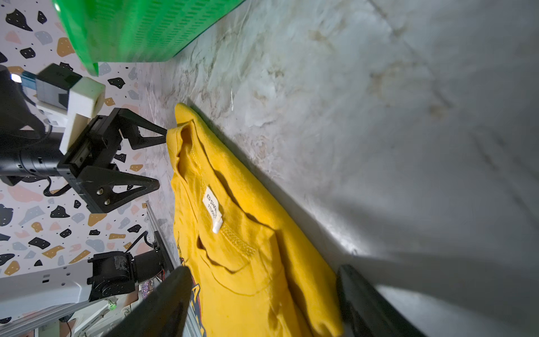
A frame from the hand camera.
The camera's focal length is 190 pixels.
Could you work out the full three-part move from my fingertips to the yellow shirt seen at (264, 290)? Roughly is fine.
left by 0 centimeters; down by 2 centimeters; forward by 0 centimeters
